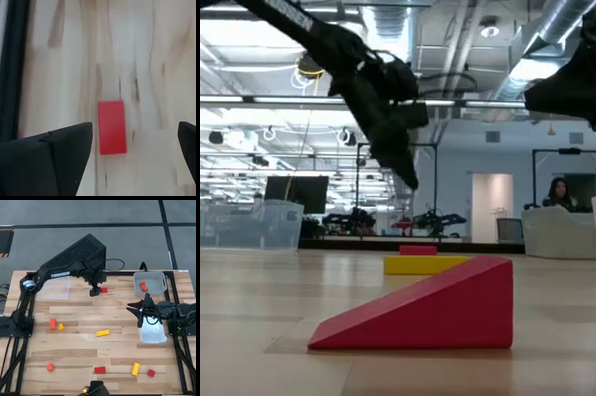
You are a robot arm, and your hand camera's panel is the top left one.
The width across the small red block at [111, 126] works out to 2.9 cm.
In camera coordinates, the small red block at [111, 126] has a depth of 19.7 cm.
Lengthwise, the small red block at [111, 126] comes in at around 5.8 cm.
